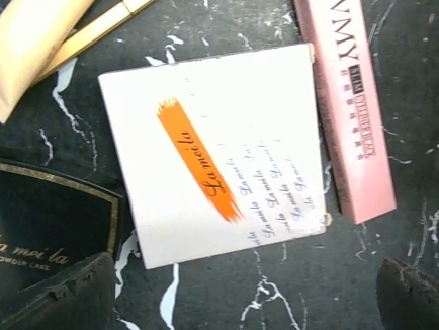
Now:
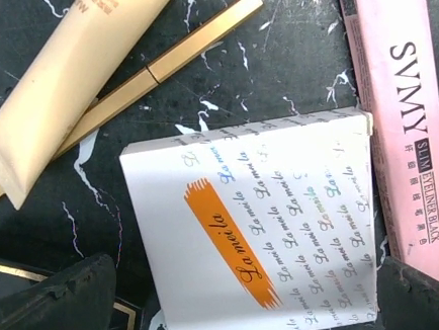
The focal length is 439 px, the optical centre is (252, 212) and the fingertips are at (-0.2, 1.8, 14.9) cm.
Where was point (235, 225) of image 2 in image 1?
[201, 142]
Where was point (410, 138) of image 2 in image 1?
[344, 64]
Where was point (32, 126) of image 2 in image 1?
[18, 48]
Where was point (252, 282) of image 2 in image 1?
[216, 197]
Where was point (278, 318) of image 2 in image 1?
[240, 231]
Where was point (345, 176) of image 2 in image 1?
[293, 96]
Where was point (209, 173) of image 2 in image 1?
[179, 93]
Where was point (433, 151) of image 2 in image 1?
[363, 76]
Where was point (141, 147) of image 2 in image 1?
[116, 71]
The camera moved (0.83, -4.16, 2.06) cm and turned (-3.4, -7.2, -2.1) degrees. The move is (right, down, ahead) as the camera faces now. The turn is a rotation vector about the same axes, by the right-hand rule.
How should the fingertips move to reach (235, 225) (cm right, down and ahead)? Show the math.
In image 1: (201, 142)
Lens distortion: small
Without the rotation = (201, 142) rotated by (3.4, 7.2, 2.1) degrees = (259, 115)
Parallax in y = 115 - 225 = -110 px
Pixels from centre = 115 - 212 = -97 px
Depth = (focal length × move down - pixels from centre × move ahead) / parallax = (439 × (-4.16) - (-97) × 2.06) / (-110) = (-1826.24 - (-199.82)) / (-110) = -1626.42 / (-110) = 14.8 cm
Right of the camera = (x - centre x) × depth / focal length = (235 - 252) × 14.8 / 439 = -0.6 cm
Down from the camera = (y - centre y) × depth / focal length = (225 - 212) × 14.8 / 439 = 0.4 cm
From the fingertips = (right, down, depth) - fingertips = (-0.6, 0.4, 14.8) - (-0.2, 1.8, 14.9) = (-0.4, -1.4, -0.1) cm
If I closed now, would that point be between the fingertips? maybe
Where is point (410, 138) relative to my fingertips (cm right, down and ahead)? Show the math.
In image 1: (344, 64)
Lens distortion: small
Without the rotation = (344, 64) rotated by (3.4, 7.2, 2.1) degrees = (413, 33)
Parallax in y = 33 - 138 = -105 px
Pixels from centre = 33 - 212 = -179 px
Depth = (focal length × move down - pixels from centre × move ahead) / parallax = (439 × (-4.16) - (-179) × 2.06) / (-105) = (-1826.24 - (-368.74)) / (-105) = -1457.5 / (-105) = 13.9 cm
Right of the camera = (x - centre x) × depth / focal length = (410 - 252) × 13.9 / 439 = 5.0 cm
Down from the camera = (y - centre y) × depth / focal length = (138 - 212) × 13.9 / 439 = -2.3 cm
From the fingertips = (right, down, depth) - fingertips = (5.0, -2.3, 13.9) - (-0.2, 1.8, 14.9) = (5.2, -4.1, -1.0) cm
If I closed now, would that point be between the fingertips? no
